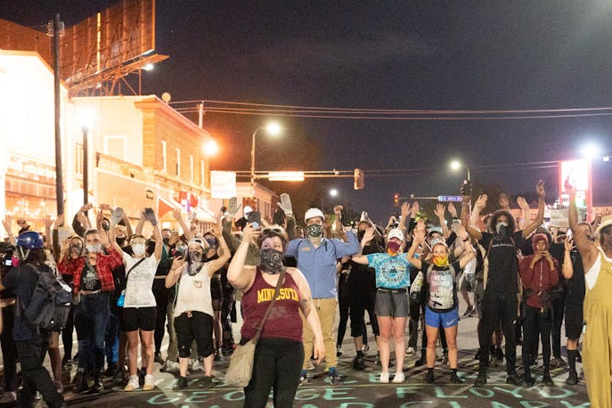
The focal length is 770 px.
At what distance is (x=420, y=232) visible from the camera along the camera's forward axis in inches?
403

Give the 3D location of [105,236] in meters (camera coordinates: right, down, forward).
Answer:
(-2.47, 0.43, 10.06)

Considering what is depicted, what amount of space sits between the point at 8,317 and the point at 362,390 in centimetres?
402

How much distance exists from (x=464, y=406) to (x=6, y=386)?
535cm

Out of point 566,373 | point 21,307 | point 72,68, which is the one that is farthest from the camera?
point 72,68

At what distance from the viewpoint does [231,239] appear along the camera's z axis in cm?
837

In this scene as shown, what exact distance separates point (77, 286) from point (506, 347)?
5.18 metres

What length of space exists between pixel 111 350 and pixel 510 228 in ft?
18.1

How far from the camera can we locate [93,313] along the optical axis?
9.51 meters

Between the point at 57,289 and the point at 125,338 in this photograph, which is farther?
the point at 125,338

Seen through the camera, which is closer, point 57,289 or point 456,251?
point 57,289

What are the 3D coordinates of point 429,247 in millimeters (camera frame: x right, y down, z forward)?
(1670, 583, 10254)

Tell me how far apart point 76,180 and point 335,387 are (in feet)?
82.0

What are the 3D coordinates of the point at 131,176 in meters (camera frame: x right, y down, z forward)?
(-8.04, -1.20, 37.71)

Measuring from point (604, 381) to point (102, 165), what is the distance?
30344 mm

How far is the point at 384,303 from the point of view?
9.59m

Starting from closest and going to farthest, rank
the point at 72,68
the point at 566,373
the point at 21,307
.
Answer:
the point at 21,307
the point at 566,373
the point at 72,68

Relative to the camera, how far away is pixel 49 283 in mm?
8285

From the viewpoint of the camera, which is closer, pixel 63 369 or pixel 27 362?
pixel 27 362

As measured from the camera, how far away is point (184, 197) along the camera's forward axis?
139ft

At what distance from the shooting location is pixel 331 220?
1107 cm

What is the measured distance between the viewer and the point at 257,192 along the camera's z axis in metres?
72.1

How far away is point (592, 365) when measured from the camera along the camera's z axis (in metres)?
6.95
